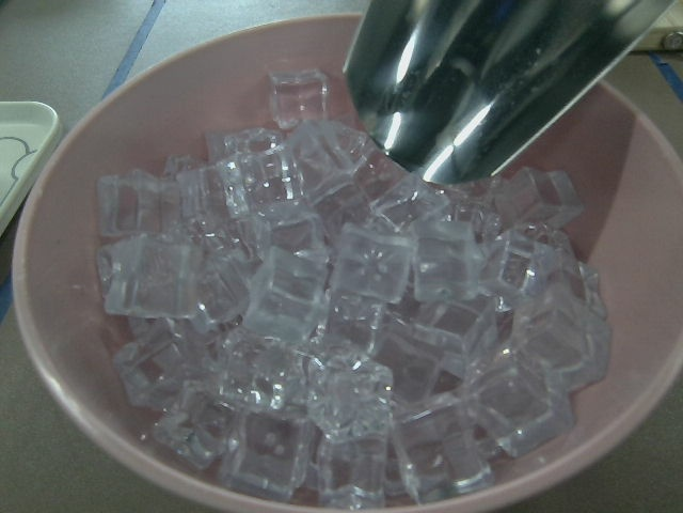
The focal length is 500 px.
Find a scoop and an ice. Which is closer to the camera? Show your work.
Scoop: at (456, 82), depth: about 15.8 cm
Ice: at (297, 91), depth: about 22.4 cm
Compare the depths: 15.8 < 22.4
Closer to the camera: scoop
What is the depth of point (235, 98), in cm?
21.8
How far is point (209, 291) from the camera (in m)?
0.17
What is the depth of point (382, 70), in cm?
16.7
